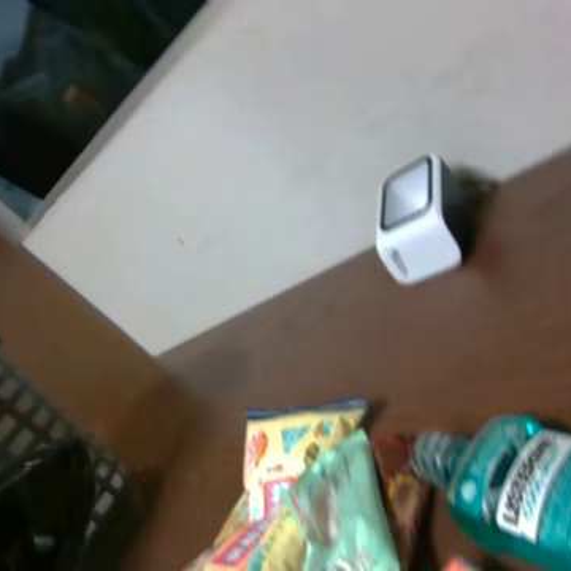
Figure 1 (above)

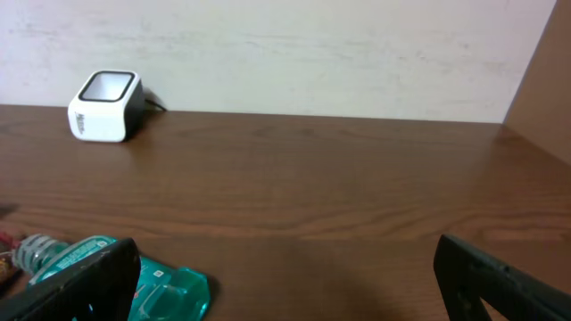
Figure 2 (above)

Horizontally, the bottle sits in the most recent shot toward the left.
